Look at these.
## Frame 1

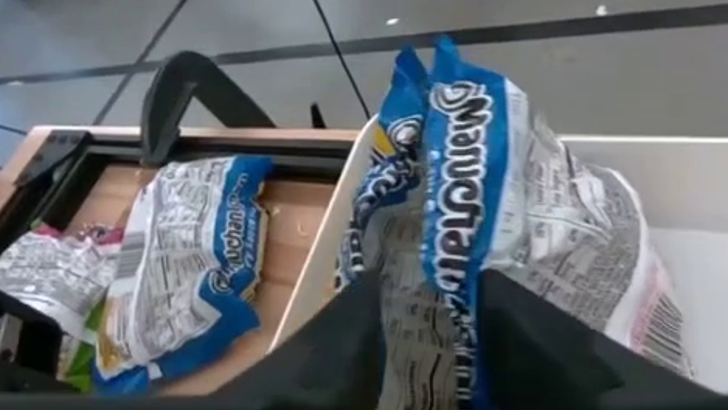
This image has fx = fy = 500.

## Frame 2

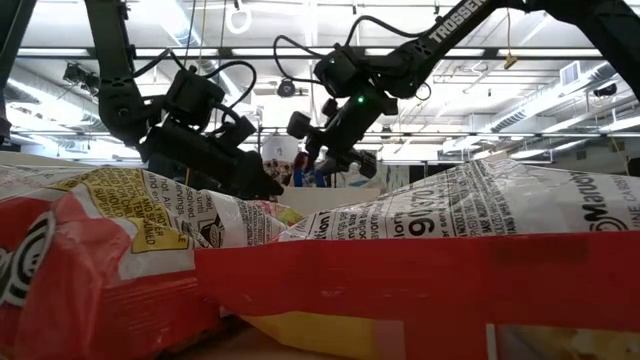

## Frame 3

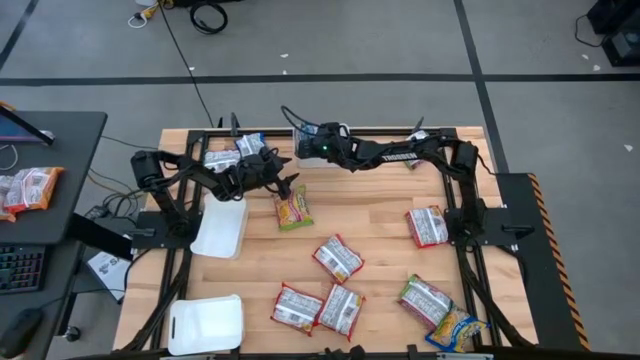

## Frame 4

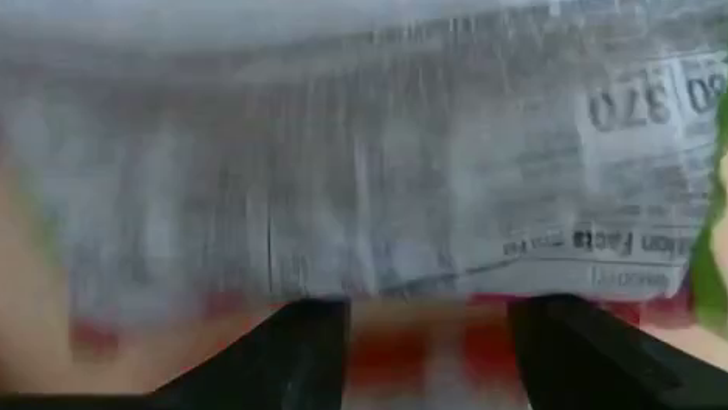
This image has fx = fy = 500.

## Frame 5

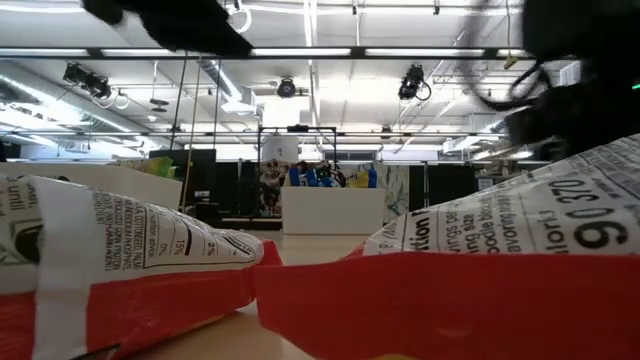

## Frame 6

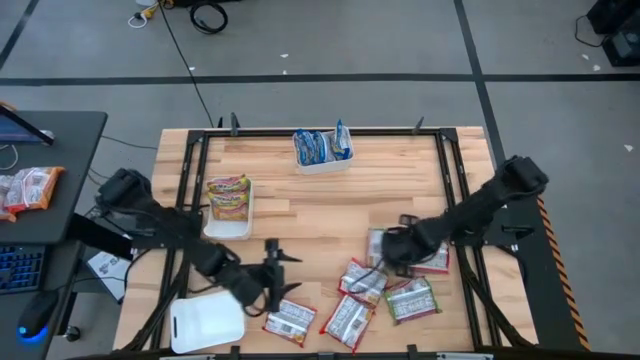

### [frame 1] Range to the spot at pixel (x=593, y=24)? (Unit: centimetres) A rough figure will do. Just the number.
147

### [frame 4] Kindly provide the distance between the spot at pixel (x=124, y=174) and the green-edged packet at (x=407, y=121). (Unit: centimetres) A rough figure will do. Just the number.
5

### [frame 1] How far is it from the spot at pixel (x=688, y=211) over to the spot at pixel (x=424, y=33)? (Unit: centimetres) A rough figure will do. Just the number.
171

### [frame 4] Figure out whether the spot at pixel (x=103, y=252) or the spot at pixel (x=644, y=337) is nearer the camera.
spot at pixel (x=644, y=337)

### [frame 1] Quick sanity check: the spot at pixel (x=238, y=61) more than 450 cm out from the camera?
No

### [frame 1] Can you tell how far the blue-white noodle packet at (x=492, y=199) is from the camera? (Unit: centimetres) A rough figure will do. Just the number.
11

